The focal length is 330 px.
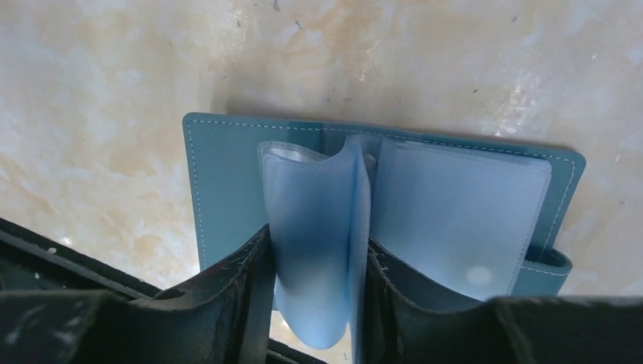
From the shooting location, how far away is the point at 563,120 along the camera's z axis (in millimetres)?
120

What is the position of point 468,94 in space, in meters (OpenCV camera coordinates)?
(0.056, -0.034, 0.124)

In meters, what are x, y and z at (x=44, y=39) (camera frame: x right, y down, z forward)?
(-0.138, -0.072, 0.161)

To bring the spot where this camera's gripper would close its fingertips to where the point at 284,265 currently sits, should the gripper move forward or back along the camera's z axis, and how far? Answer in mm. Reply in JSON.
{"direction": "back", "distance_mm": 23}

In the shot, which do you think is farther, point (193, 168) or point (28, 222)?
point (28, 222)

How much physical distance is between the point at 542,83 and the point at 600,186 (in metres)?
0.047

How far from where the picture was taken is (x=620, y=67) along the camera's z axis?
11.0 cm

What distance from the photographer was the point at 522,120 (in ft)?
0.404

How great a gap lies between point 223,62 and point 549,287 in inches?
6.46

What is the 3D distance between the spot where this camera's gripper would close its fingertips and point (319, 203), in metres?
0.035

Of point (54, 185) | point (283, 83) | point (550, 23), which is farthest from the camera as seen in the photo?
point (54, 185)

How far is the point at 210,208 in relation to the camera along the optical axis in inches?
6.16

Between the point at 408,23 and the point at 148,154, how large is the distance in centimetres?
14.1

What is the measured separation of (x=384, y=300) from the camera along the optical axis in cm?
7.3

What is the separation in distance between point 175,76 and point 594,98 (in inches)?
6.69

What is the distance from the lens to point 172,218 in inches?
7.25

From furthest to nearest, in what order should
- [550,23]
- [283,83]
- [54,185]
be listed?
1. [54,185]
2. [283,83]
3. [550,23]

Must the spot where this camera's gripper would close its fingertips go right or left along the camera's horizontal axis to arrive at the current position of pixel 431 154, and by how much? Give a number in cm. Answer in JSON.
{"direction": "right", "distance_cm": 4.5}

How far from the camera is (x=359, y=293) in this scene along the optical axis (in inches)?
4.37

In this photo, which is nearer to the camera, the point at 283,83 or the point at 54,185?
the point at 283,83

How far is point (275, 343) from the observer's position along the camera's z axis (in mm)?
204

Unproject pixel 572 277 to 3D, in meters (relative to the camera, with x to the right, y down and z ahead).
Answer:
(0.109, 0.041, 0.141)

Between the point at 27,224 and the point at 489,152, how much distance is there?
28.0 cm

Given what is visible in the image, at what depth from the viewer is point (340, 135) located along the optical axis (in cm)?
13.5

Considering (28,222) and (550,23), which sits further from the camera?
(28,222)

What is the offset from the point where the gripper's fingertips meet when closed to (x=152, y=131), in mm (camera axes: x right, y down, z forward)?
(-82, -47, 17)

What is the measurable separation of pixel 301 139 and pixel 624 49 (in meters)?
0.116
